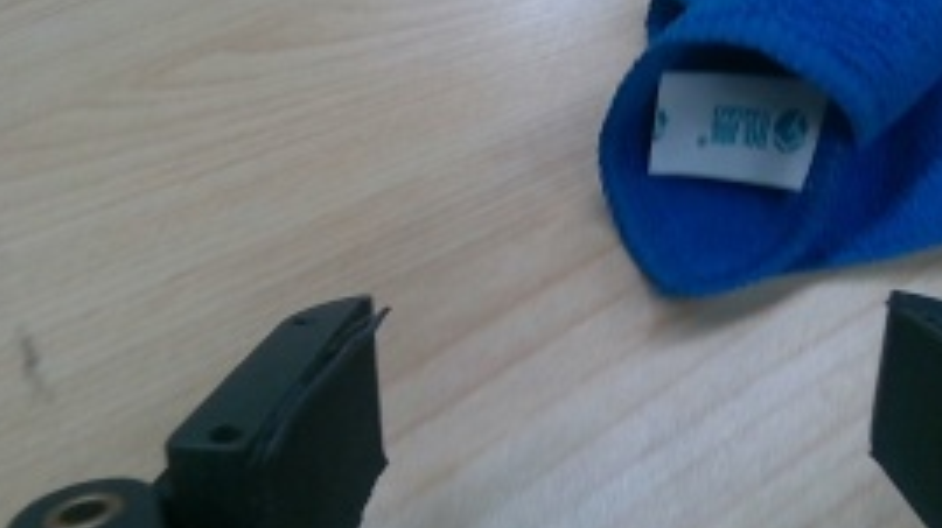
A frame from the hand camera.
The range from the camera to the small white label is 14.6 cm.
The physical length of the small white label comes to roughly 3.0 cm.
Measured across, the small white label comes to 2.1 cm.
